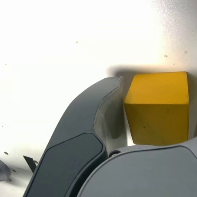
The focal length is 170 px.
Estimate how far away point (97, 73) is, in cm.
15.1
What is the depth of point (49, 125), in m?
0.220
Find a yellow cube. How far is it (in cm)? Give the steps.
Pixel: (160, 109)
Edge pixels: (125, 110), (189, 108)
Size in the image = √((189 − 125)² + (110 − 108)²) = 64 px
Actual size ≈ 3.9 cm
Distance = focal length × actual size ÷ size in the image = 170 × 3.9 ÷ 64 = 10.4 cm
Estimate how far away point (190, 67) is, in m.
0.124
